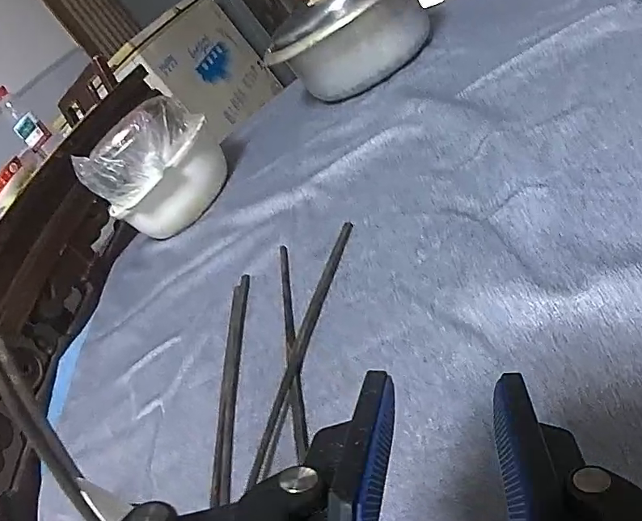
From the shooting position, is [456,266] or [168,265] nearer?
[456,266]

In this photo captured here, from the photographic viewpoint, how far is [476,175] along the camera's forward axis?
1.059ft

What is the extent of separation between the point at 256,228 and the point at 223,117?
171.6 centimetres

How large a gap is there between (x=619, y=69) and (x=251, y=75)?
2437 mm

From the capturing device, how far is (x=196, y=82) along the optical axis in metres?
1.976

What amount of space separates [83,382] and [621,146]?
599 mm

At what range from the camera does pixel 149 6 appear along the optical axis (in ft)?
8.933

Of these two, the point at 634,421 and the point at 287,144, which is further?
the point at 287,144

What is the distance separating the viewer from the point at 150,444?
37.6cm

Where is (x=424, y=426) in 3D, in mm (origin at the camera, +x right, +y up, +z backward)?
(48, -81, -228)

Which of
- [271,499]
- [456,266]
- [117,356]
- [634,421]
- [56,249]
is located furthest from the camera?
[56,249]

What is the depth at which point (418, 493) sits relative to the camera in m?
0.206

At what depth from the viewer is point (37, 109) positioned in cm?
196.1

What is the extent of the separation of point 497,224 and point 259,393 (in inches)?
7.48

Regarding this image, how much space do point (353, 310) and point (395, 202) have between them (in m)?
0.097

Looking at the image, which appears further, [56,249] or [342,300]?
[56,249]

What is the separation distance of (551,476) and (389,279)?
0.791 feet

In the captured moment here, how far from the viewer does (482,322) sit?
24.4 cm

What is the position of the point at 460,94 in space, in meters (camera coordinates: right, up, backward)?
(0.121, 0.151, -0.417)

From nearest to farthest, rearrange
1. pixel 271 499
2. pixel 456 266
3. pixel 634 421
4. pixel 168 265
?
pixel 271 499
pixel 634 421
pixel 456 266
pixel 168 265

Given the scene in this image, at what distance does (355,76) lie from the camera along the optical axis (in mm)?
541

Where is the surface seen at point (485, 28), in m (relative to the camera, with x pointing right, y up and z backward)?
(0.171, 0.259, -0.485)

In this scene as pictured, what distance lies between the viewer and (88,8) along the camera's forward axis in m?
2.450
